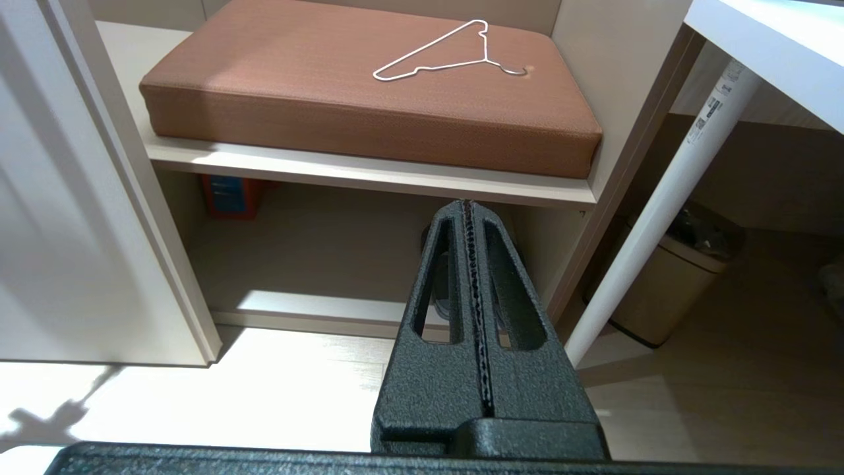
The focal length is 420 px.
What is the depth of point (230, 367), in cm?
82.4
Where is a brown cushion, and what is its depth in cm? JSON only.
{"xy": [265, 83], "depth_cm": 61.1}
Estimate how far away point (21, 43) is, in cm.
41.4
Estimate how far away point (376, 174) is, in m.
0.635
